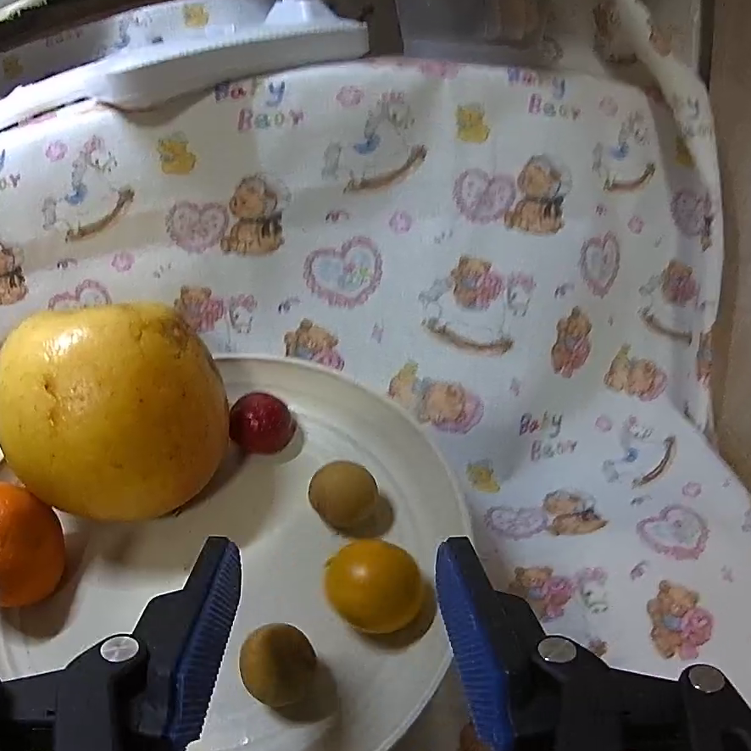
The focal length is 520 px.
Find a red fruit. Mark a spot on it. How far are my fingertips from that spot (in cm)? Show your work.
Where the fingertips would meet: pixel (343, 559), depth ≈ 12.9 cm
Red fruit: pixel (260, 422), depth ≈ 21.1 cm
Forward = object depth − fingertip depth = 21.1 − 12.9 = 8.2 cm
Right of the fingertips ≈ -3.3 cm
Down from the fingertips ≈ -3.4 cm
Total distance = √(forward² + right² + down²) = √(8.2² + (-3.3)² + (-3.4)²) = 9.5 cm
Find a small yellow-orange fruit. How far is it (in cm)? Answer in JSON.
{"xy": [373, 586], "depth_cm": 14.2}
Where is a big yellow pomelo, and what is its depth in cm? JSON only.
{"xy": [109, 408], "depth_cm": 14.8}
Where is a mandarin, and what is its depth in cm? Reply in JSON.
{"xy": [10, 544], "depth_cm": 14.6}
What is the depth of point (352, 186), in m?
0.217
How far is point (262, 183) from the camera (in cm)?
21.1
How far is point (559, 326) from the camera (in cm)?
22.9
